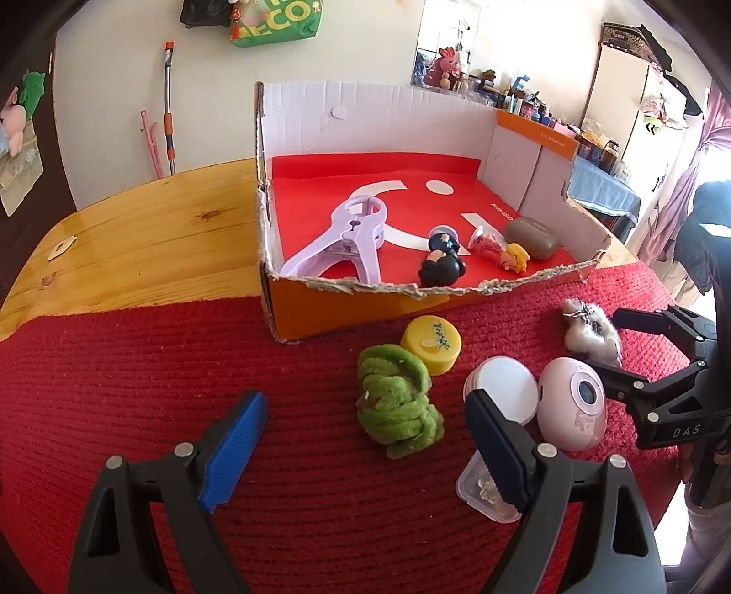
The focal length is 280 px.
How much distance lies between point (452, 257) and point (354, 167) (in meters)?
0.179

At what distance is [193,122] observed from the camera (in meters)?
0.789

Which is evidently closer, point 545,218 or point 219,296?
point 219,296

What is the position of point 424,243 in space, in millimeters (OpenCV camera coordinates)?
(44, -55, 202)

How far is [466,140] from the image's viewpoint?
277 mm

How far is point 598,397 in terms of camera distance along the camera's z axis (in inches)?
4.01

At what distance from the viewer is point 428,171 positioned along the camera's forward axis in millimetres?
298

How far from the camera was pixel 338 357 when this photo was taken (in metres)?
0.135

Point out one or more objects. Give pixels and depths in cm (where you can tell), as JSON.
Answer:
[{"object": "grey case", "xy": [532, 238], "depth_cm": 19.9}, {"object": "lilac clamp", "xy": [352, 242], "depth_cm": 15.9}, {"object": "orange cardboard box", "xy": [457, 299]}, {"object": "white round jar", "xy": [503, 389], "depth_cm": 11.8}, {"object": "green scrunchie", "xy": [398, 407], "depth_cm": 9.6}, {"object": "yellow lid", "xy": [432, 345], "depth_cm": 13.0}]

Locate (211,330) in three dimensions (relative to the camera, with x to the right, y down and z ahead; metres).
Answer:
(-0.084, 0.007, 0.136)

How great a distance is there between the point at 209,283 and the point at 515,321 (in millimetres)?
201

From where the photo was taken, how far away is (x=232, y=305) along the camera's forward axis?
149mm

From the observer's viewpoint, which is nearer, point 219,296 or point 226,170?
point 219,296

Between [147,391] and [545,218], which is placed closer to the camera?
[147,391]

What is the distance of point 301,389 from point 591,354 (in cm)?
18.2

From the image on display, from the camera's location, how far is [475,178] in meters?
0.315

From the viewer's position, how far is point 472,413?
0.101 metres

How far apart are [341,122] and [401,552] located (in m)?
0.326
